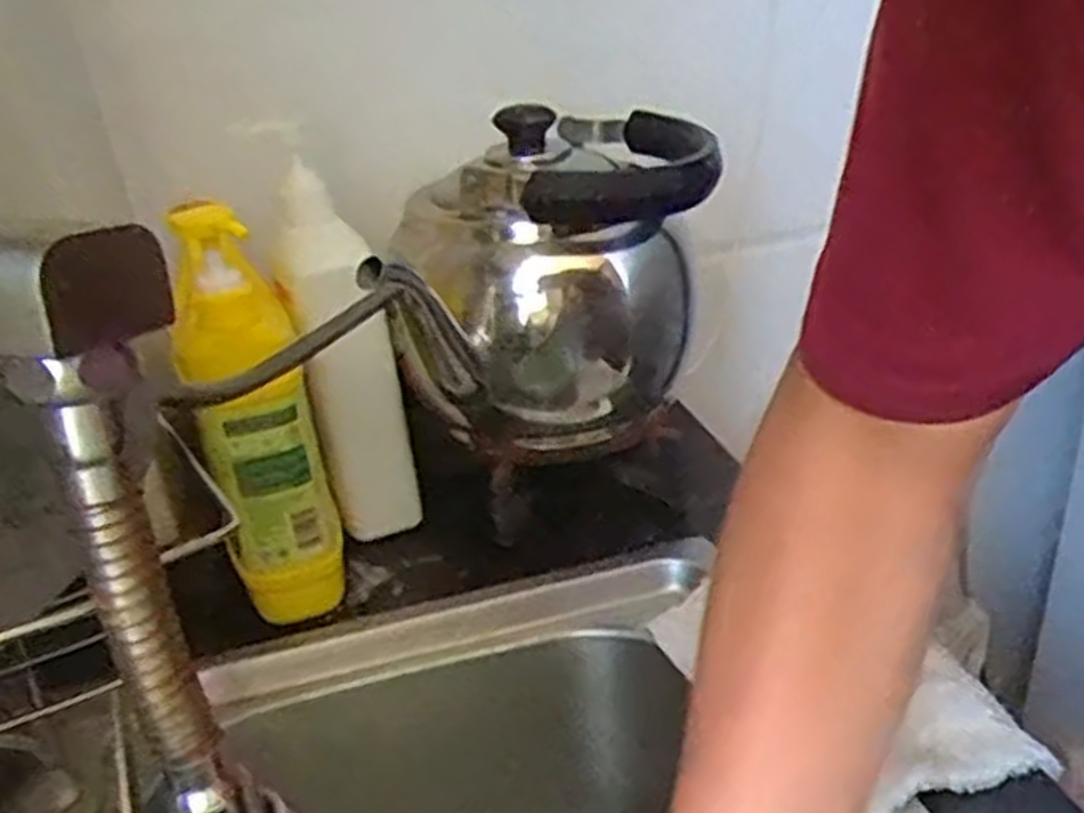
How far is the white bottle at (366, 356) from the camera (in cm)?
65.4
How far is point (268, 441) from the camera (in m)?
0.542
